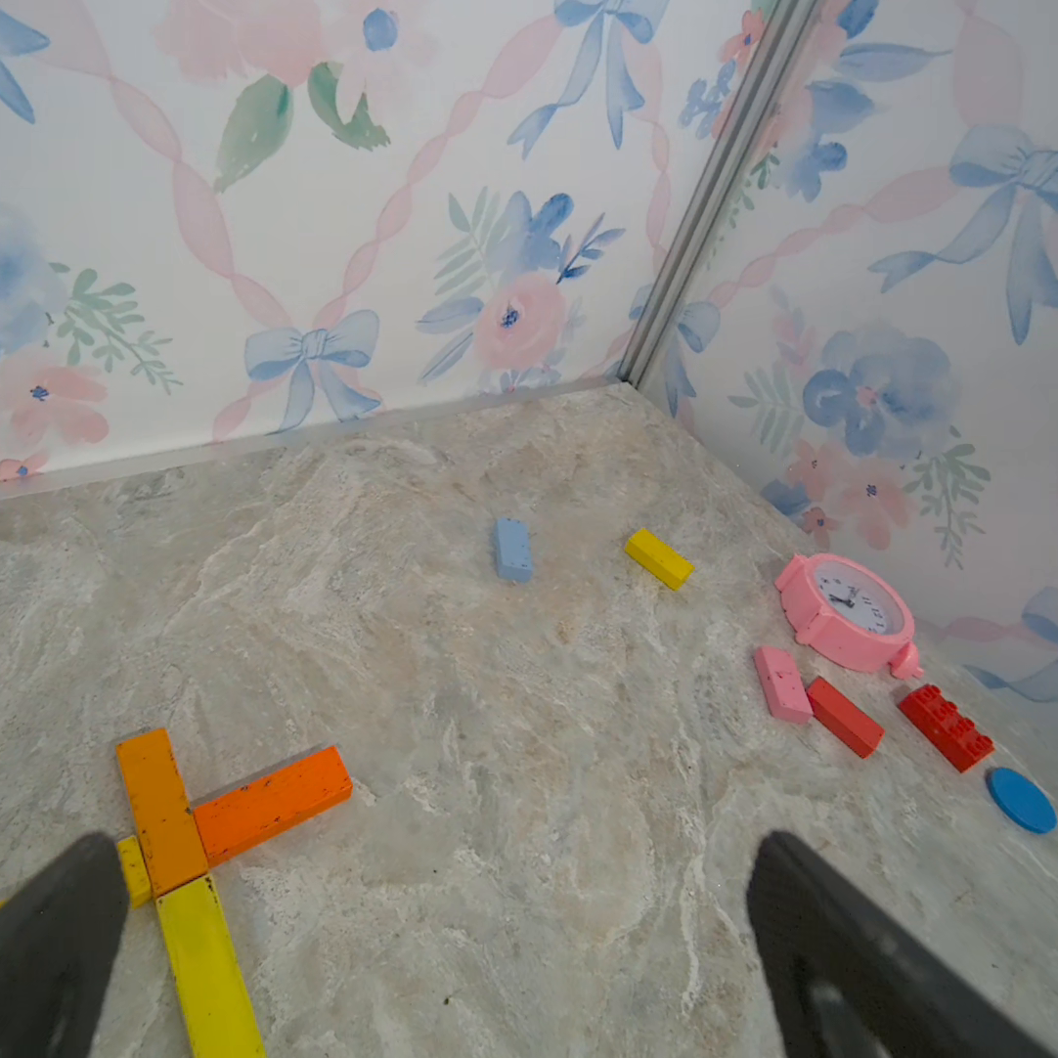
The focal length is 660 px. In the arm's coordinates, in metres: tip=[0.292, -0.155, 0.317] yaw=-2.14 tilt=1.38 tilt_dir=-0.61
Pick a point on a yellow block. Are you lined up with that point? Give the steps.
Yellow block: at (216, 1006)
Going straight down, the gripper lands: below the image
Gap right in the image: about -0.043 m
Gap up in the image: about 0.057 m
Image right, in the arm's axes = (cos(yaw), sin(yaw)) = (cos(-2.14), sin(-2.14)) = (-0.539, -0.842)
Image up, in the arm's axes = (-sin(yaw), cos(yaw)) = (0.842, -0.539)
Move = gap right * image right + gap up * image up = -0.043 * (-0.539, -0.842) + 0.057 * (0.842, -0.539) = (0.071, 0.005) m
Goal = tip + move = (0.292, -0.155) + (0.071, 0.005) = (0.363, -0.150) m
Length of the move = sqrt(0.071^2 + 0.005^2) = 0.071 m
Lined up (within 0.02 m)? 0.071 >= 0.02, so no
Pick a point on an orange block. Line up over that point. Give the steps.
Orange block: at (308, 786)
Going straight down, the gripper lands: below the image
Gap right in the image: about -0.016 m
Gap up in the image: about 0.161 m
Image right, in the arm's axes = (cos(yaw), sin(yaw)) = (cos(-2.14), sin(-2.14)) = (-0.539, -0.842)
Image up, in the arm's axes = (-sin(yaw), cos(yaw)) = (0.842, -0.539)
Move = gap right * image right + gap up * image up = -0.016 * (-0.539, -0.842) + 0.161 * (0.842, -0.539) = (0.144, -0.073) m
Goal = tip + move = (0.292, -0.155) + (0.144, -0.073) = (0.436, -0.228) m
Length of the move = sqrt(0.144^2 + (-0.073)^2) = 0.161 m
Lined up to begin with (within 0.02 m)? 0.161 >= 0.02, so no
